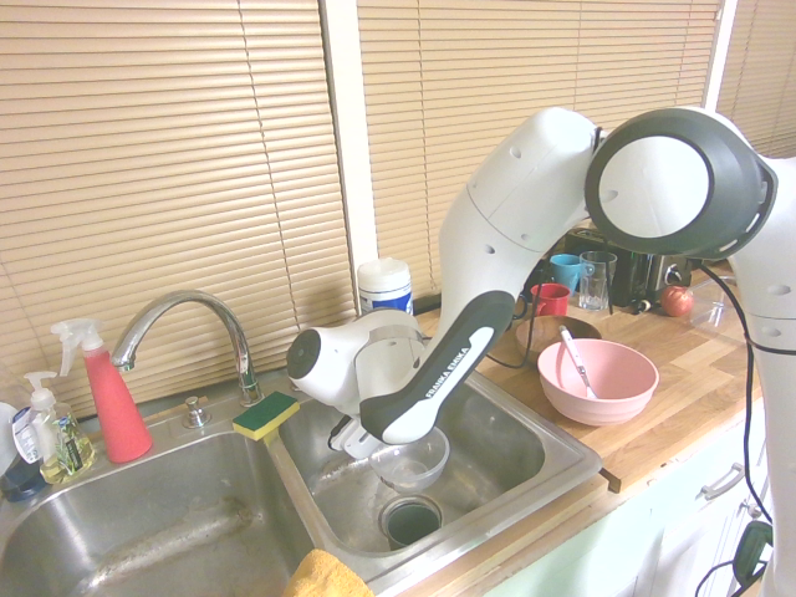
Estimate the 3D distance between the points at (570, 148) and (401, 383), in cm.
30.7
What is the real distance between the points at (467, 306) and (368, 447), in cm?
40.1
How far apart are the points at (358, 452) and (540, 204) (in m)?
0.517
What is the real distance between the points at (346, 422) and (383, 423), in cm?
19.4
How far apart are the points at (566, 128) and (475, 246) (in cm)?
13.1
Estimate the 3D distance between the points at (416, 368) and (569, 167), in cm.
26.2
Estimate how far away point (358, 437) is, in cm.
77.2
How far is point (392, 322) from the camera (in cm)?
63.8
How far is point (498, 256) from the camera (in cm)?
47.6
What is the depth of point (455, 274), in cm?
49.7
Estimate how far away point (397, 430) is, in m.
0.577
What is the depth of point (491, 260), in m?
0.478
